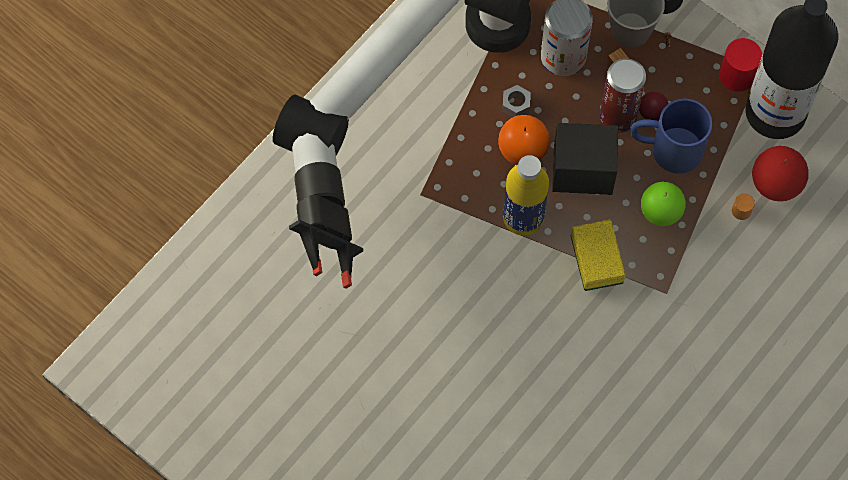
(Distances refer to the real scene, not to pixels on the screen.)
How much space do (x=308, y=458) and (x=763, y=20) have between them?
1.343 meters

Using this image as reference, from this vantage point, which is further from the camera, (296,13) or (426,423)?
(296,13)

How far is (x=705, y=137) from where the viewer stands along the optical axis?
2.702 metres

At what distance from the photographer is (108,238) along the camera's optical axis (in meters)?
3.592

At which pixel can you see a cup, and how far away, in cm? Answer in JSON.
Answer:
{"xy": [634, 20], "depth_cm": 287.0}

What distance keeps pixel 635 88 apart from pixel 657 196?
0.498 feet

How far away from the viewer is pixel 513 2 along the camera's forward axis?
2.741m

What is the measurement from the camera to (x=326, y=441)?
263.9 cm

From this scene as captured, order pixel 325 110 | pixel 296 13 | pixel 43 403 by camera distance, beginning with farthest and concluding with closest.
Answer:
1. pixel 296 13
2. pixel 43 403
3. pixel 325 110

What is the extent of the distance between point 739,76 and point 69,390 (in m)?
1.028

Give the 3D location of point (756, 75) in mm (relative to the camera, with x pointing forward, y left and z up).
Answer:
(2726, -459, 227)

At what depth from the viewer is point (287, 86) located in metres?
3.707

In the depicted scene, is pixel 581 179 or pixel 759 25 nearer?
pixel 581 179

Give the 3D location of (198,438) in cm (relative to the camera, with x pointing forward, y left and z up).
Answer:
(264.0, 30.2, -26.5)

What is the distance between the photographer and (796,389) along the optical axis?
2.665 meters

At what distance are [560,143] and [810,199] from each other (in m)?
0.367

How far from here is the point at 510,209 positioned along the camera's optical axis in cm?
268.5

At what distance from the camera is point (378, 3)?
3.773 m

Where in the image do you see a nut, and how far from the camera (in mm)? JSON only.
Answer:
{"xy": [519, 94], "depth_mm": 2818}
